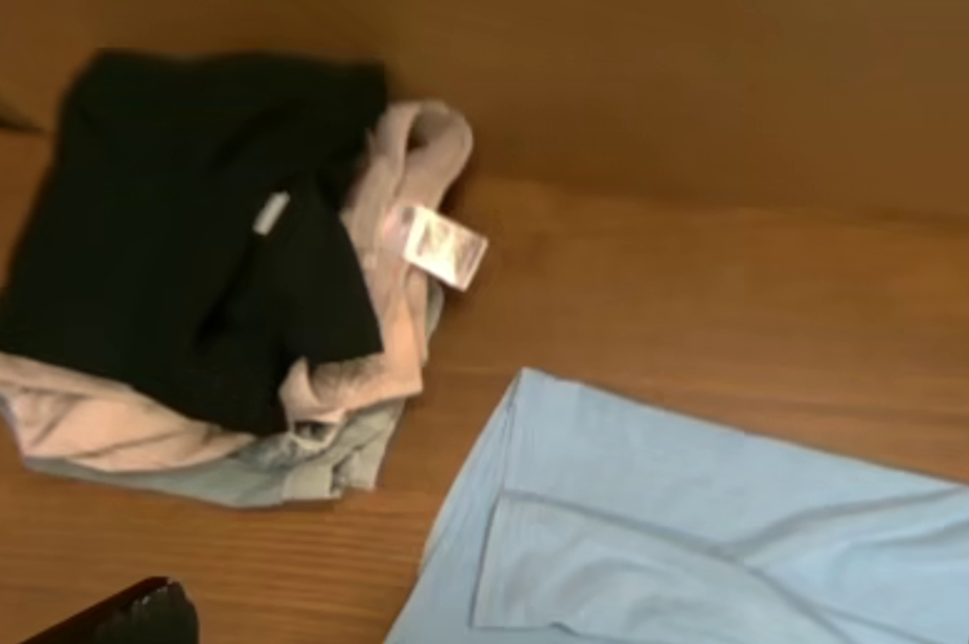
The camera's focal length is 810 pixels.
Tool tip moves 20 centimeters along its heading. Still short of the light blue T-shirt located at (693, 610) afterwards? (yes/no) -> Yes.
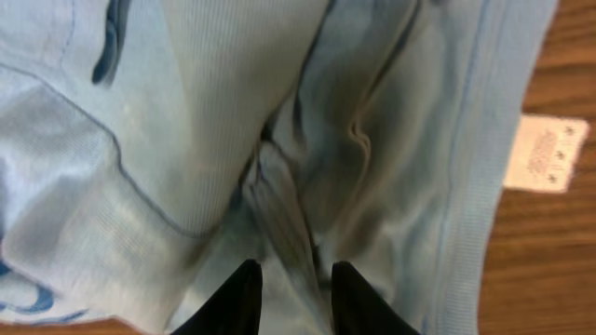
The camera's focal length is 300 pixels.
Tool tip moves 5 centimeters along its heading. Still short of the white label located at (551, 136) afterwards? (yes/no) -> No.
